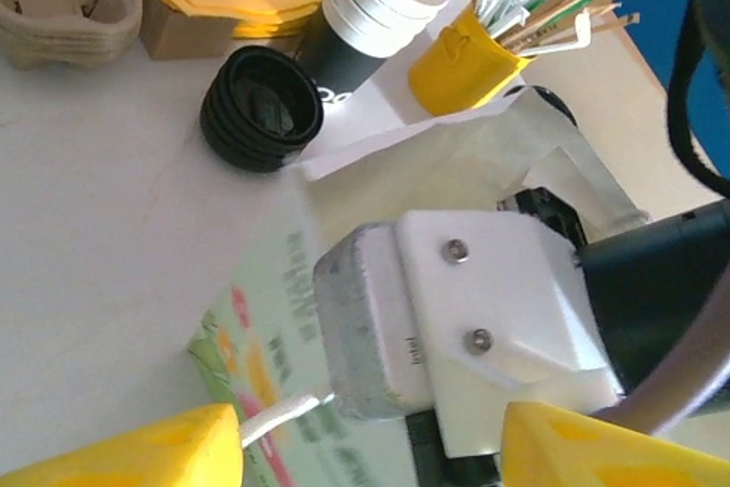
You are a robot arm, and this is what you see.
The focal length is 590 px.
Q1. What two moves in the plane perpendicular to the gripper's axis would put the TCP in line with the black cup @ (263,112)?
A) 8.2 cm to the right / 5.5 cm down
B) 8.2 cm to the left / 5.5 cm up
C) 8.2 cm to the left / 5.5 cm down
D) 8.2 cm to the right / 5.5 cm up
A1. C)

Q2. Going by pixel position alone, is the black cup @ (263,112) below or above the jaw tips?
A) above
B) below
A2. A)

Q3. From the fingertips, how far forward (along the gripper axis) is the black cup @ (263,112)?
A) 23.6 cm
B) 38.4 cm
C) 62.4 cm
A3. B)

